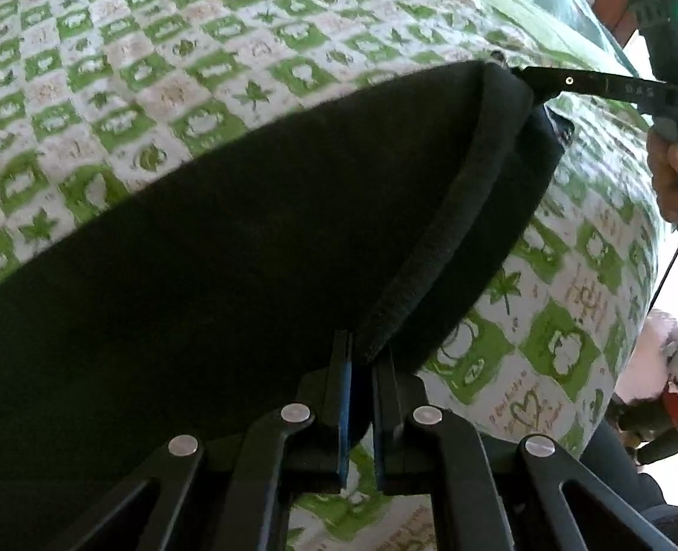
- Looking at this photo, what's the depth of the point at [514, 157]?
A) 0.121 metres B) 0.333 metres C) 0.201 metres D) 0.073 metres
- C
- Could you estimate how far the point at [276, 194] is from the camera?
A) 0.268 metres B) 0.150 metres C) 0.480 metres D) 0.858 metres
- B
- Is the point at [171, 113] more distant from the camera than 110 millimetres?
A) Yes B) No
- A
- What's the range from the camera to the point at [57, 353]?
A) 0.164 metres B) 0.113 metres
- B
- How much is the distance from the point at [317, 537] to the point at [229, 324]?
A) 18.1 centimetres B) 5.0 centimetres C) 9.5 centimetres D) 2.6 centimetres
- C
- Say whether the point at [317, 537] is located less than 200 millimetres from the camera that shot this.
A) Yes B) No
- A
